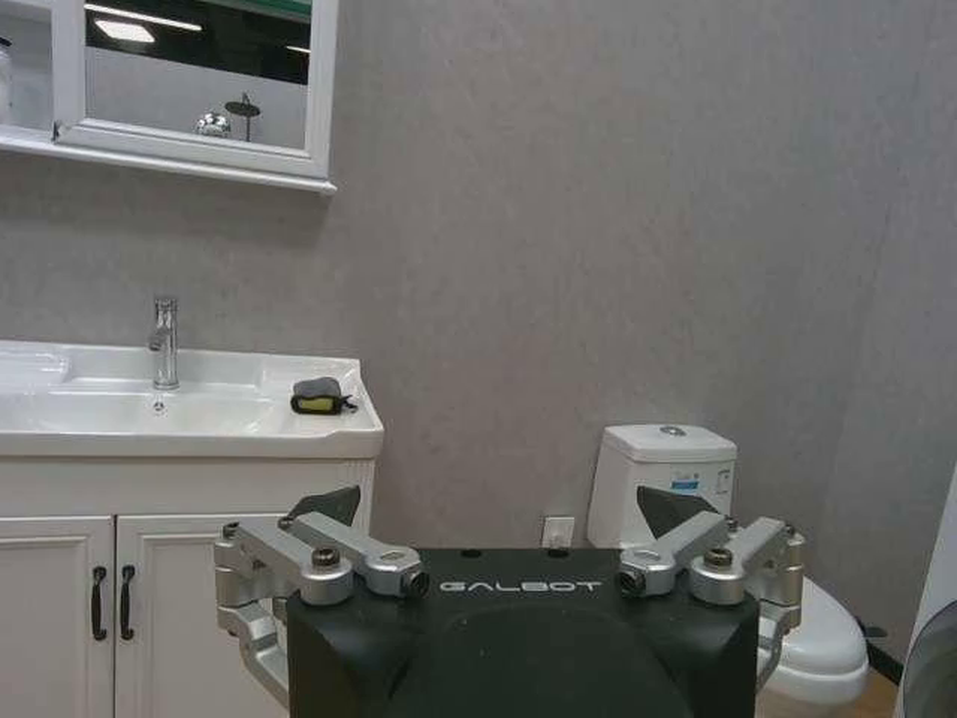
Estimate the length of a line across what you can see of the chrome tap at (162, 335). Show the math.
True span ≈ 19.8 cm
Opposite edges: (162, 295), (164, 389)
Apparent span = sqrt((164 - 162)^2 + (389 - 295)^2) = 94 px
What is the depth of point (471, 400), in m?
1.496
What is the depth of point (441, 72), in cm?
131.4
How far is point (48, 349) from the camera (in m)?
1.178
